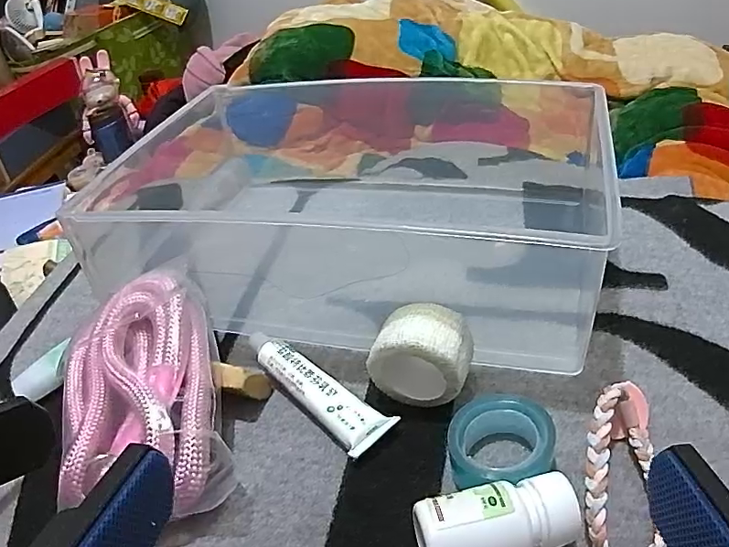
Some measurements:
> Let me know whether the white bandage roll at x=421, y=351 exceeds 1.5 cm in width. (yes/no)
Yes
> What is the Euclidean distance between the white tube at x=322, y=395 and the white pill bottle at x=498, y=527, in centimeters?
9.5
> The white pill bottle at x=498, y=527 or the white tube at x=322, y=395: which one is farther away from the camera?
white tube
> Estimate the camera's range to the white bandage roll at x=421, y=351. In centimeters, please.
20.7
